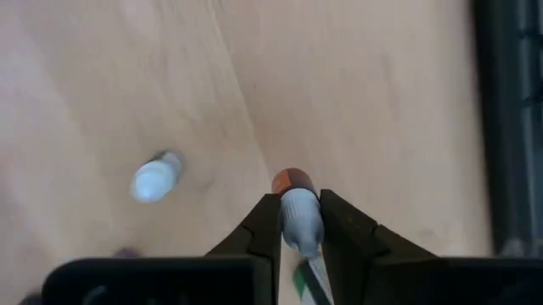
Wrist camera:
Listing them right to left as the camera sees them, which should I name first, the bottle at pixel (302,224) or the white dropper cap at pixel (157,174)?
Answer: The bottle
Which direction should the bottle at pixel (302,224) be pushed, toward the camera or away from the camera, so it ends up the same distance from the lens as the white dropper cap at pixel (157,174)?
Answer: Away from the camera
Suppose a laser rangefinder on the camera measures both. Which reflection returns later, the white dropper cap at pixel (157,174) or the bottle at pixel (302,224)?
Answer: The white dropper cap
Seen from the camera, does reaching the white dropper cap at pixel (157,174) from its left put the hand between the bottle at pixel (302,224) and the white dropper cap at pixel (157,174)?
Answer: No
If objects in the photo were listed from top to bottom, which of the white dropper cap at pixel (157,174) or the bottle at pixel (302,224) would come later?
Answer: The bottle
